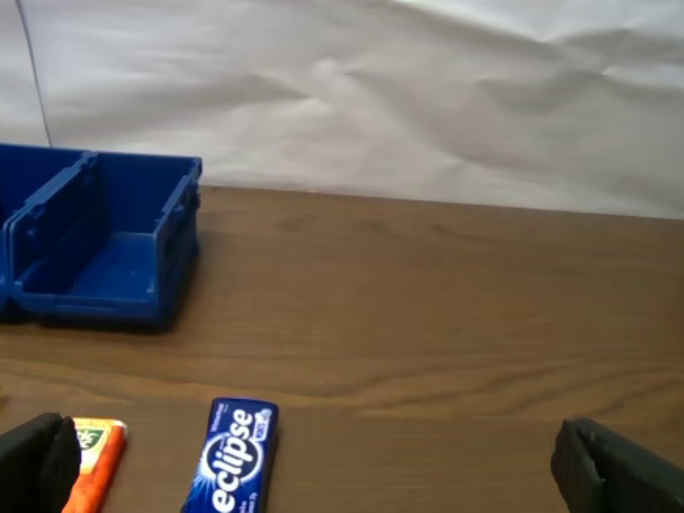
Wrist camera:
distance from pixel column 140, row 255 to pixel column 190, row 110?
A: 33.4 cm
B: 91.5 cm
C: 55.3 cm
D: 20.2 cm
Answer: D
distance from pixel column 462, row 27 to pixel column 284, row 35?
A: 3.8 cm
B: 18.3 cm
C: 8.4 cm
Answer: B
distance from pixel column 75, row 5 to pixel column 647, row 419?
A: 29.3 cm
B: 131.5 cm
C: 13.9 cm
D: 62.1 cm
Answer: D
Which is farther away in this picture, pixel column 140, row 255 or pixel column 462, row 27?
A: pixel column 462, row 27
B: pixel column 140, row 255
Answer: A
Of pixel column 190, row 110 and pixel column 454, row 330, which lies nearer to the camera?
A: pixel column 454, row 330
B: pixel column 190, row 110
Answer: A
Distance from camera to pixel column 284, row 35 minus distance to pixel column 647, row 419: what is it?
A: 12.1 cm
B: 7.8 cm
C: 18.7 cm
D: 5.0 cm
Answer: C
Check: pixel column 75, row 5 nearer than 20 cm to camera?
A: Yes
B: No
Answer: B
